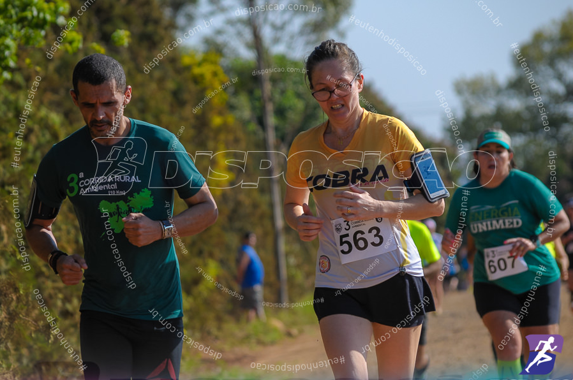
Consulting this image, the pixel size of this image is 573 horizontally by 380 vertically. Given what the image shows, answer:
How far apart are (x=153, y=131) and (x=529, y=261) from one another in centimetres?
424

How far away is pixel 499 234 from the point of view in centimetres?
1003

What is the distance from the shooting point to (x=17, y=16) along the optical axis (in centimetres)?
1102

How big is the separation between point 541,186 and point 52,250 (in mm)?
4572

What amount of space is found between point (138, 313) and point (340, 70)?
5.34 ft

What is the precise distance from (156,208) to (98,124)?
0.52 metres

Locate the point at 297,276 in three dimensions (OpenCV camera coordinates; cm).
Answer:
(30, 245, 3635)

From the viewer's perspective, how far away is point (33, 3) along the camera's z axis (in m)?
11.0

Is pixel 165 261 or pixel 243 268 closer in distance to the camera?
pixel 165 261

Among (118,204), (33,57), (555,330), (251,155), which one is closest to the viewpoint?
(118,204)

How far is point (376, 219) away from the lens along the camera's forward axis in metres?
6.83

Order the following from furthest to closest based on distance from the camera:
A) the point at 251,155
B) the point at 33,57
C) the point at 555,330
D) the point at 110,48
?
the point at 251,155, the point at 110,48, the point at 33,57, the point at 555,330

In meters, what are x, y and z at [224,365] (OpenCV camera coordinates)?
(-0.95, 2.70, 19.83)

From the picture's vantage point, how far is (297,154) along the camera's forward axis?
7.21 m

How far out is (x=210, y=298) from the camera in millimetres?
22062

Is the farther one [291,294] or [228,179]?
[291,294]

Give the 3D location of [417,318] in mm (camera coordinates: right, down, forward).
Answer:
(685, 672, 6713)

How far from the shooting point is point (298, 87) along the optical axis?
31.6 metres

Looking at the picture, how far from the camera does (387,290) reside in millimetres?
6681

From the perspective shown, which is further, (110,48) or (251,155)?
(251,155)

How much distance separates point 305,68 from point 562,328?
14.3 metres

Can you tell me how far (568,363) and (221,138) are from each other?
54.5 ft

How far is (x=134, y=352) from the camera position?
21.3 feet
